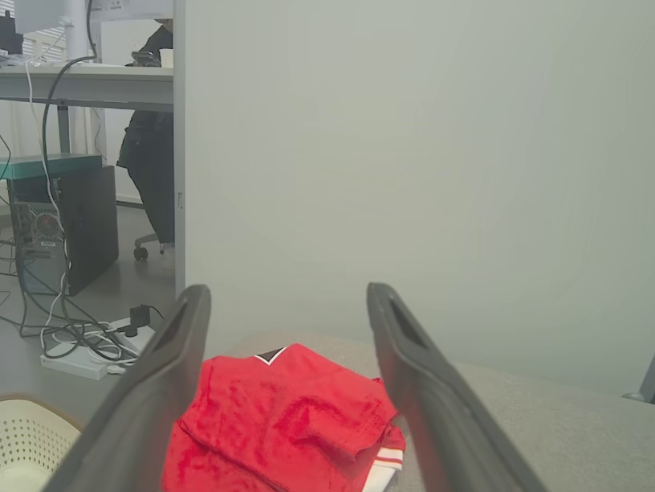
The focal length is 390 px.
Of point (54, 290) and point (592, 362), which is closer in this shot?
point (592, 362)

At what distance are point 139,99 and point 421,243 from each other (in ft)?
2.35

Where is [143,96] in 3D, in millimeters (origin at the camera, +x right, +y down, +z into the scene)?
(-426, -348, 895)

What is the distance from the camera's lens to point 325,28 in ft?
2.44

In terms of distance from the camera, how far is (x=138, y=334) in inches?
48.04

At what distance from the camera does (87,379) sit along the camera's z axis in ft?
3.38

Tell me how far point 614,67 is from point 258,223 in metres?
0.68

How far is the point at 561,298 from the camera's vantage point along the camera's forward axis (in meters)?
0.76

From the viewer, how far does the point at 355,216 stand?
811 millimetres

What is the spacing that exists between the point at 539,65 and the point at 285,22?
1.489ft

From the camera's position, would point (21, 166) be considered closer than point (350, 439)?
No

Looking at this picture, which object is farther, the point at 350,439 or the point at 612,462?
the point at 612,462

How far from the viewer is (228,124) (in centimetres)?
82.4

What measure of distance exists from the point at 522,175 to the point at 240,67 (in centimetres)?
57.3

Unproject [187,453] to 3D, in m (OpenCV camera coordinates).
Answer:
(-0.119, 0.177, 0.315)

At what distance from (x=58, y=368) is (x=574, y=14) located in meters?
1.43

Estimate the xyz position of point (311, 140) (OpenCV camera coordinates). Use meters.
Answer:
(-0.033, -0.210, 0.797)

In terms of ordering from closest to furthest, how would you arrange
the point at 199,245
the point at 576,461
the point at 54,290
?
the point at 576,461, the point at 199,245, the point at 54,290

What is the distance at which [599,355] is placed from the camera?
76.5 centimetres

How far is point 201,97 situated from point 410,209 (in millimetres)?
490

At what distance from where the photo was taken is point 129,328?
3.977ft

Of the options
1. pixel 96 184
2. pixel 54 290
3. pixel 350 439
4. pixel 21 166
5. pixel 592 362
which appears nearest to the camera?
pixel 350 439

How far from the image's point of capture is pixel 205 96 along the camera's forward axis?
2.694ft
